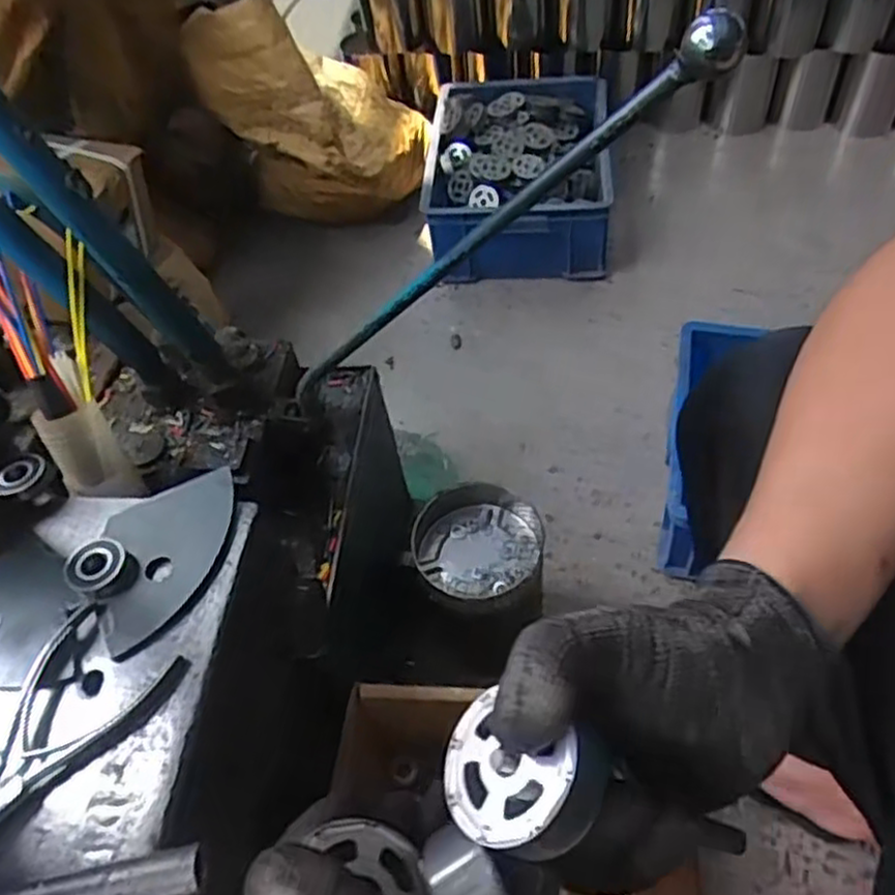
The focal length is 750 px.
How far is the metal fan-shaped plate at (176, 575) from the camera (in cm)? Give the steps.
Endpoints: (227, 469), (114, 660)
Real size ≈ 13.2 cm
Apparent size = √((227 − 114)² + (660 − 469)²) = 222 px
Depth = focal length × real size / apparent size = 750 × 13.2 / 222 = 44.6 cm
